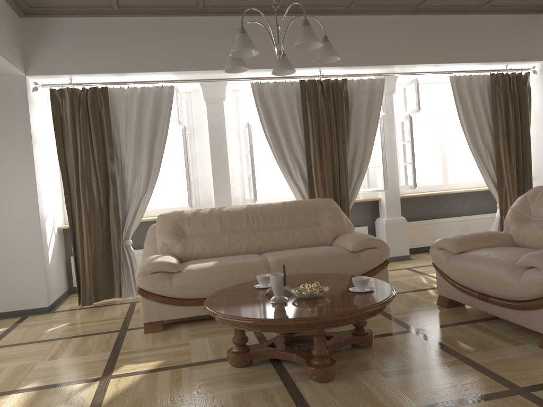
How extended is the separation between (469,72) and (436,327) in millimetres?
3642

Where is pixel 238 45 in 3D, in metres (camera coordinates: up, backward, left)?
(0.86, -2.57, 0.18)

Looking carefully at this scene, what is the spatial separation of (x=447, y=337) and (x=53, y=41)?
4330 millimetres

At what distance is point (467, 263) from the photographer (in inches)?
130

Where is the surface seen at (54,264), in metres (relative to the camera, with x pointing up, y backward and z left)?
(-0.64, -4.93, 2.28)

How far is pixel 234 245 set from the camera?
425 cm

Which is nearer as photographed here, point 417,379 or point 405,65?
point 417,379

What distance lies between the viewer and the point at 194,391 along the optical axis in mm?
2499

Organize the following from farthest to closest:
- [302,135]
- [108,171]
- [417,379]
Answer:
[302,135], [108,171], [417,379]

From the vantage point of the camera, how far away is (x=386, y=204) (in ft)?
19.2

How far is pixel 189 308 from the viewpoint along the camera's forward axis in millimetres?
3701

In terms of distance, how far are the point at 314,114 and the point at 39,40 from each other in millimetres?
2856

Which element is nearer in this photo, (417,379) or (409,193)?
(417,379)

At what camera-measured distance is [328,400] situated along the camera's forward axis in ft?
7.47

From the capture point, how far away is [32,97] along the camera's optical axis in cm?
466

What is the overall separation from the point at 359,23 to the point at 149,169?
2794 millimetres

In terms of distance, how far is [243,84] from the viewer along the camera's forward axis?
564 cm

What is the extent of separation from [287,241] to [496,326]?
1.87 m

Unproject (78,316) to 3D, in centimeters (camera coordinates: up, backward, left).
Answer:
(-105, -436, 179)

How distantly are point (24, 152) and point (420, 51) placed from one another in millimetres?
4329

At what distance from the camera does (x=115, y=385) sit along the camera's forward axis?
2677 millimetres

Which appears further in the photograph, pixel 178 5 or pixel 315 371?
pixel 178 5

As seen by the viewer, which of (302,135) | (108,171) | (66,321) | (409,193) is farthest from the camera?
(409,193)
